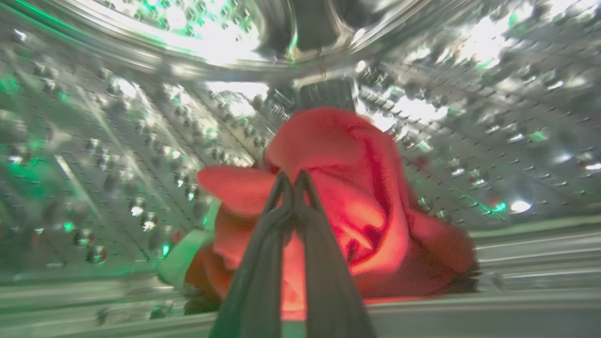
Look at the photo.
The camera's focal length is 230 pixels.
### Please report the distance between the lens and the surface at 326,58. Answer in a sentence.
Measured from the camera, the surface at 326,58 is 0.32 m away.

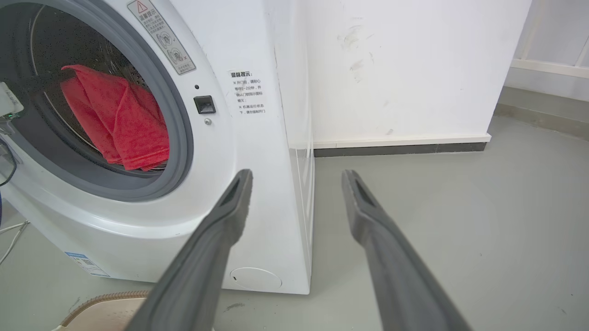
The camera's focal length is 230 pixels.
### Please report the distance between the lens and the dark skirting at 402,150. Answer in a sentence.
Measured from the camera, the dark skirting at 402,150 is 0.93 m away.

